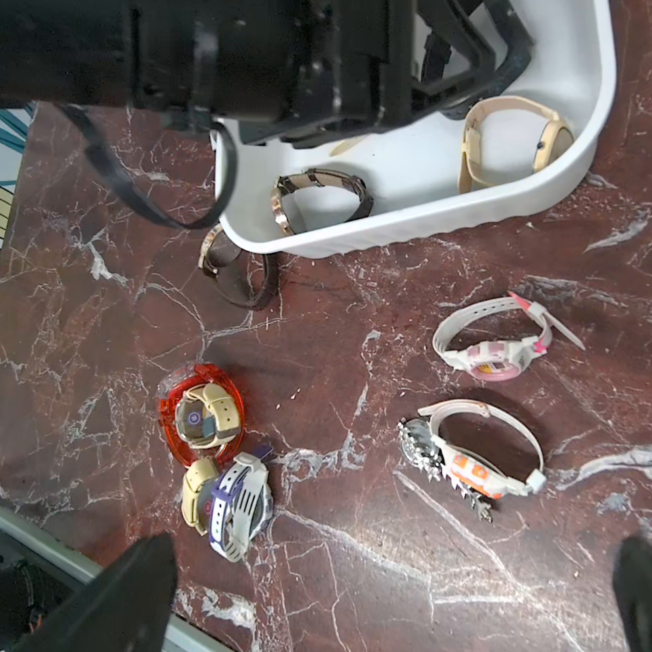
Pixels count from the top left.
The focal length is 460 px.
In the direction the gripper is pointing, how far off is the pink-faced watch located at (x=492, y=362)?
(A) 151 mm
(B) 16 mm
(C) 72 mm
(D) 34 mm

A

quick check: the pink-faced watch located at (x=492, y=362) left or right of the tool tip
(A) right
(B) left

A

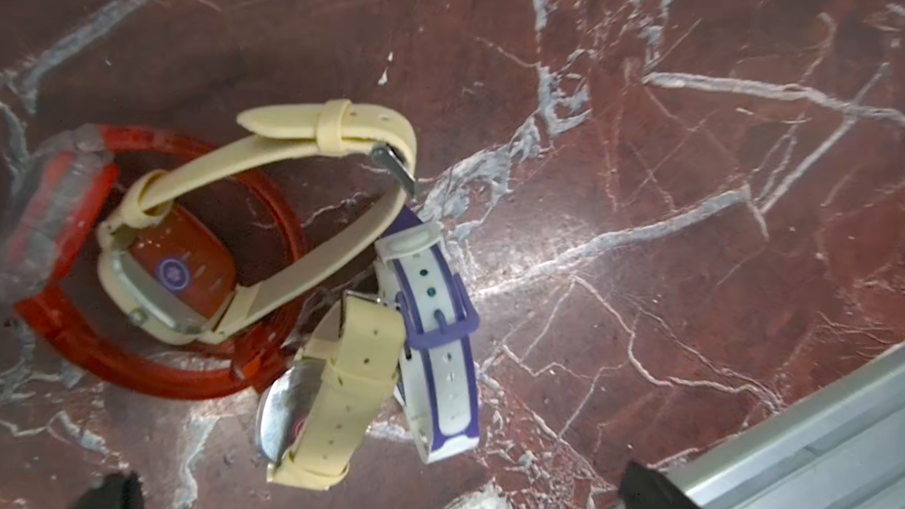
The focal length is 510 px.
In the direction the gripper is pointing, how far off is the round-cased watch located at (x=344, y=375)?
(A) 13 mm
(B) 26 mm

B

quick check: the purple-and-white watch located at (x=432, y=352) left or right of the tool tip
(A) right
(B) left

A

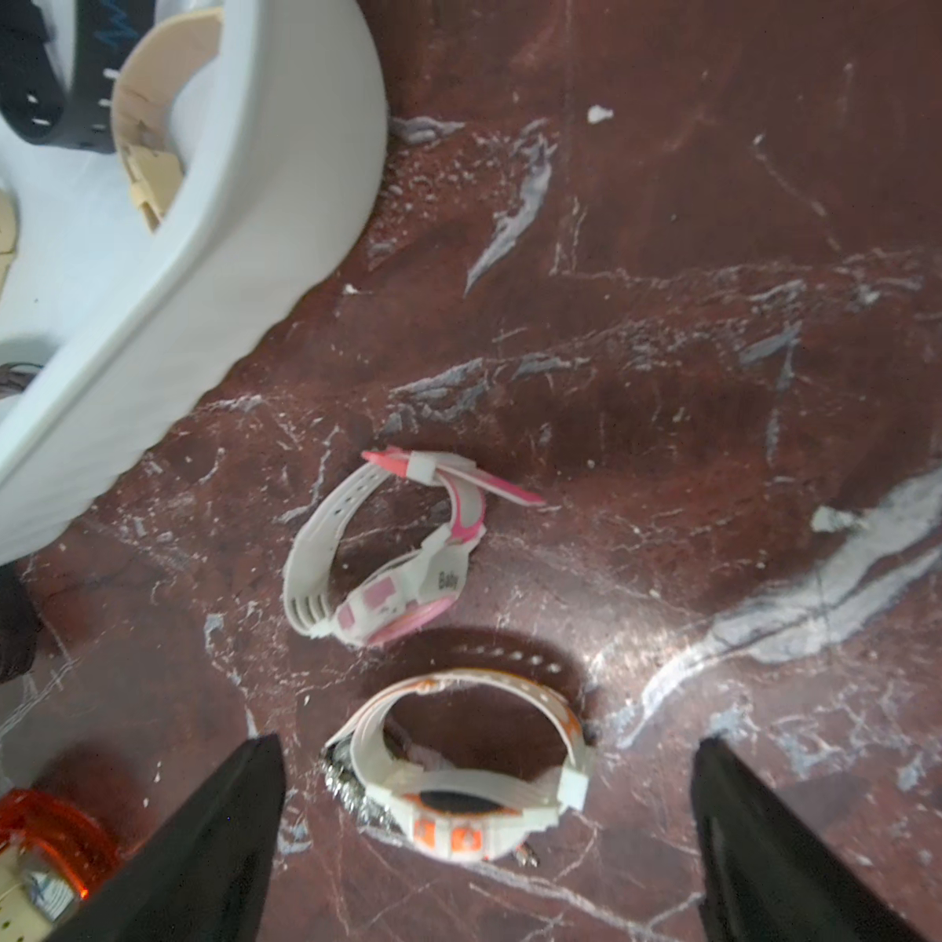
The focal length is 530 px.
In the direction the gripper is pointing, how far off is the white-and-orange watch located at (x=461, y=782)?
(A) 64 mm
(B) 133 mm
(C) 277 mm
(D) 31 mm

D

